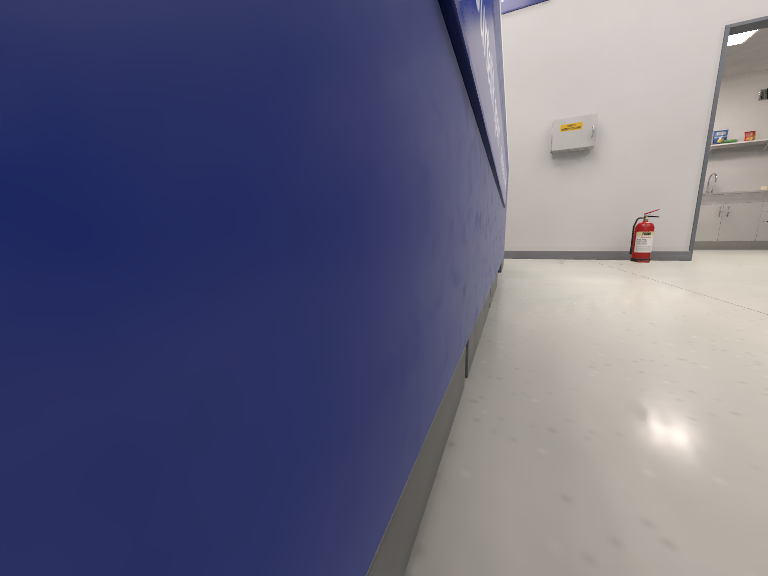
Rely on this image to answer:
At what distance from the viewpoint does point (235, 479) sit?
0.250 feet

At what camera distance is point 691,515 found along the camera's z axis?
0.897 ft

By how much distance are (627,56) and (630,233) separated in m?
1.75

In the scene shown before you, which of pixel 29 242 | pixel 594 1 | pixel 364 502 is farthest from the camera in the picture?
pixel 594 1

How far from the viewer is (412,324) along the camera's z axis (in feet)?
0.69

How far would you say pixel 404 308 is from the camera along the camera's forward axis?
193mm

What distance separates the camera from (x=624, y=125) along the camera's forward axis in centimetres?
292.9

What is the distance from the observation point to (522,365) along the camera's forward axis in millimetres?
598

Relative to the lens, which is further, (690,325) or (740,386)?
(690,325)

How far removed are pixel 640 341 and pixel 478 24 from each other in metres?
0.80

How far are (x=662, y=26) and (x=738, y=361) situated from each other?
387.5 cm

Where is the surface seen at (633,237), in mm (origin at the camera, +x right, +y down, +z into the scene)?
(2499, -506, 2851)

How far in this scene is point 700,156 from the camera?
2.74 metres

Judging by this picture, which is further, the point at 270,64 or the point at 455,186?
the point at 455,186

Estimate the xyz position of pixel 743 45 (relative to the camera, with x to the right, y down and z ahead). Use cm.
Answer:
(491.7, -331.6, 389.3)

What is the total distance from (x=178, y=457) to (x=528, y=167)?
13.035 feet

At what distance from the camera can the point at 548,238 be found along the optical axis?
3.36 metres

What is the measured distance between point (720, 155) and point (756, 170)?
1.795 ft

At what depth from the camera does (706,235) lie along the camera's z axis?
462.6cm

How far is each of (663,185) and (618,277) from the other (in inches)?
76.69

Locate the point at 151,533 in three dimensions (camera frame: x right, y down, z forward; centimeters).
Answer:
(-4.8, 5.0, 5.8)

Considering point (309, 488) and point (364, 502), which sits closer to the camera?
point (309, 488)

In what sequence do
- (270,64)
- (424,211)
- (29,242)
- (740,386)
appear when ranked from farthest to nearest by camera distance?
(740,386), (424,211), (270,64), (29,242)
